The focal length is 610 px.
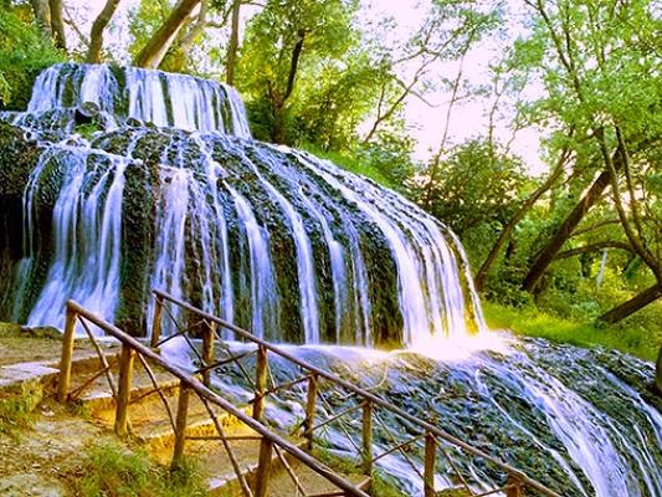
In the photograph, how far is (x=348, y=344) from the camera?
773cm

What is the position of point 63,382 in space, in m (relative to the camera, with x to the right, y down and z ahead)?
(-1.72, 0.86, 3.90)

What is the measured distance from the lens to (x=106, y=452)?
3116mm

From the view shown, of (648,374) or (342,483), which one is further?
(648,374)

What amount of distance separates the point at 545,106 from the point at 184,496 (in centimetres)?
795

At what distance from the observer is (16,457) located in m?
2.93

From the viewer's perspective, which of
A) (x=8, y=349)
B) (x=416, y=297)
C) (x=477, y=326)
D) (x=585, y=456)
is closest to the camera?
(x=8, y=349)

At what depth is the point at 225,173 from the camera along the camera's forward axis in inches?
348

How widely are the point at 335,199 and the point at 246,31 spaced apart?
9.05 meters

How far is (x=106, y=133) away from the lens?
31.4 feet

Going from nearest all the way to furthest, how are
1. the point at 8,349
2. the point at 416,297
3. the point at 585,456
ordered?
the point at 8,349 < the point at 585,456 < the point at 416,297

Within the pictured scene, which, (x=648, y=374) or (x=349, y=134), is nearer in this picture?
(x=648, y=374)

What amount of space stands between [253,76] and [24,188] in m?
9.46

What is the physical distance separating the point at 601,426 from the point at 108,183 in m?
6.75

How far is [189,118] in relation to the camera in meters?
13.2

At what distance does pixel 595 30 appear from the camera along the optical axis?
8723 mm

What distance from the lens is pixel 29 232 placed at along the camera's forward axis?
7012mm

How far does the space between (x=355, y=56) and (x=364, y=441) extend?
1325 centimetres

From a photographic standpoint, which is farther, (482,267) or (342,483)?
(482,267)

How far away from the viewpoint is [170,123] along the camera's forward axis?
12.8m

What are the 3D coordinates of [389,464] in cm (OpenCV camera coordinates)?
(47, 175, 496)

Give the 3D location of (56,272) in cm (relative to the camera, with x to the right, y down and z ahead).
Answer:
(-310, 27, 686)

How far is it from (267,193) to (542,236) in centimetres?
1049
